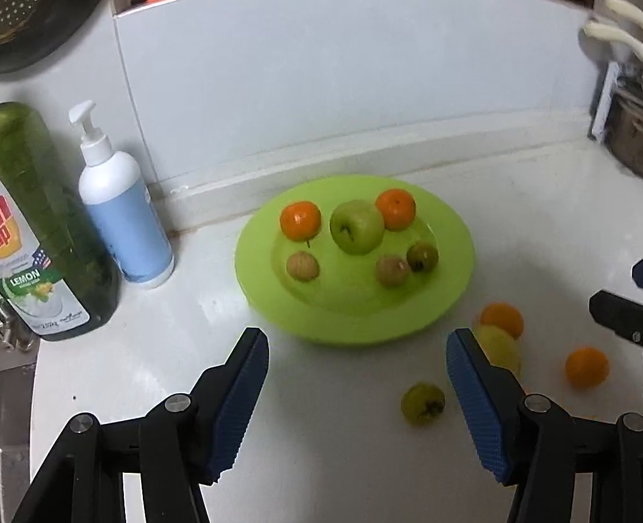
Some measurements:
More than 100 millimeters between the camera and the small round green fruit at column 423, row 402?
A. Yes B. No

A

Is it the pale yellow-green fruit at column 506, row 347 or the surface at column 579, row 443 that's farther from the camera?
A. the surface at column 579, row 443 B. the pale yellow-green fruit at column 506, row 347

B

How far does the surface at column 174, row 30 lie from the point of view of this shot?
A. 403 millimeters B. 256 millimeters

B

